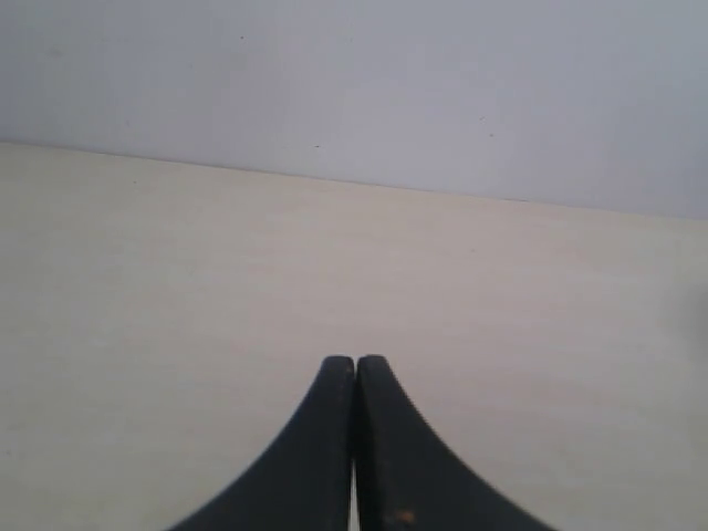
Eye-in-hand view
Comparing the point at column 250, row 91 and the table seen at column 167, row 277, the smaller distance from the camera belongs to the table seen at column 167, row 277.
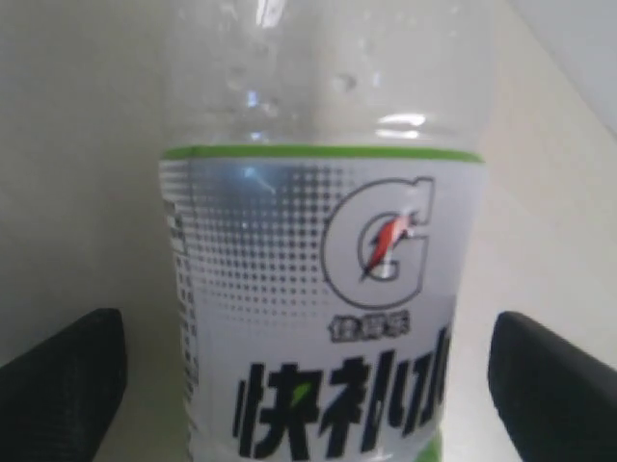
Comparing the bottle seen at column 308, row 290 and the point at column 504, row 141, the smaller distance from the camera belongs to the bottle seen at column 308, row 290.
